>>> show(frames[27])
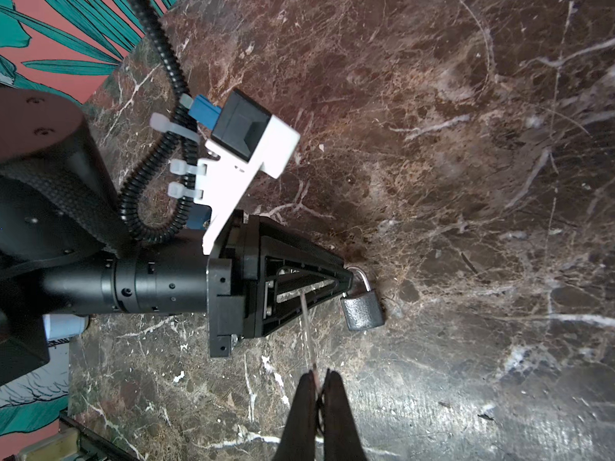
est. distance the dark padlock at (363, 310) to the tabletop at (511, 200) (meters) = 0.132
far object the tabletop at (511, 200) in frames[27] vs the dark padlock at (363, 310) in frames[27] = dark padlock
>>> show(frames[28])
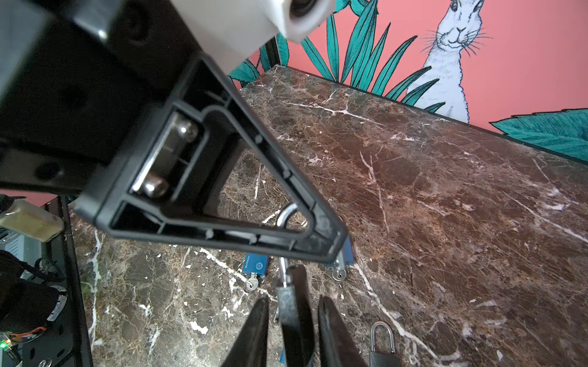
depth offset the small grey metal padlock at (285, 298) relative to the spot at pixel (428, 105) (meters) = -0.389
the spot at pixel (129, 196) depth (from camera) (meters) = 0.065
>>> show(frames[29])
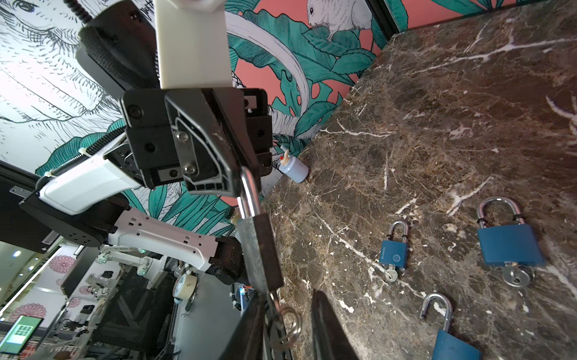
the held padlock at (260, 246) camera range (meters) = 0.079
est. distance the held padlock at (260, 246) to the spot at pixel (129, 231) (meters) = 0.422
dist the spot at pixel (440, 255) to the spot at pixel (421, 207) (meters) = 0.075
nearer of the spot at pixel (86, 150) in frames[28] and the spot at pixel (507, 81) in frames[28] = spot at pixel (86, 150) in frames[28]
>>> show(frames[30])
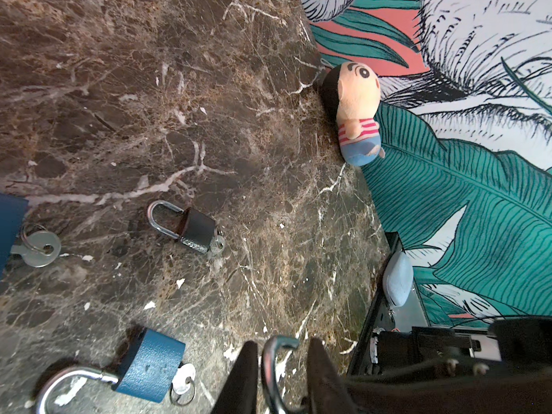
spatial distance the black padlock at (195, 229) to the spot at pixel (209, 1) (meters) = 0.265
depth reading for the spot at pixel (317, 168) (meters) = 0.438
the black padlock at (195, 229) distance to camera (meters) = 0.233
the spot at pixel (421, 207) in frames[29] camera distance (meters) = 0.324
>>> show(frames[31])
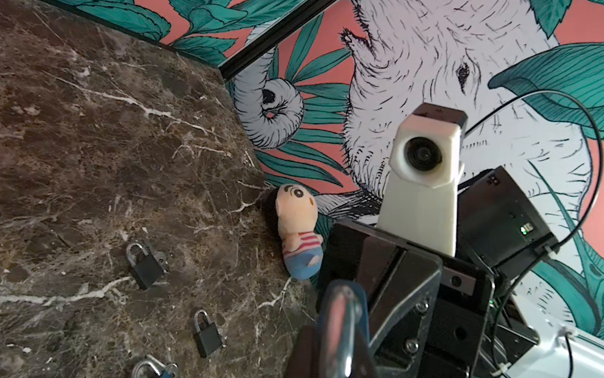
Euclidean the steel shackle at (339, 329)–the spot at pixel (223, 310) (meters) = 0.483
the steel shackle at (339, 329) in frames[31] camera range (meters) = 0.085
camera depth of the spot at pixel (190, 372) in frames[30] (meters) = 0.211
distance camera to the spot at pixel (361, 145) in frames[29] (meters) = 0.496
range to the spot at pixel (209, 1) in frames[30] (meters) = 0.316
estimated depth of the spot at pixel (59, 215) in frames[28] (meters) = 0.490
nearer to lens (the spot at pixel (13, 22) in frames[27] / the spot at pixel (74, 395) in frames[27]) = spot at pixel (13, 22) in frames[27]
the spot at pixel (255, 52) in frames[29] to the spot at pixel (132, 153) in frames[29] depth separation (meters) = 0.465
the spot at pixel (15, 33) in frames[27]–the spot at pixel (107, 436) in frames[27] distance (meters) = 0.751
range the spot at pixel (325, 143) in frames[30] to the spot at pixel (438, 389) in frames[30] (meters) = 0.424
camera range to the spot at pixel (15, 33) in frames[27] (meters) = 0.536
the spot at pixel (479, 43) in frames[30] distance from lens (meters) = 0.457
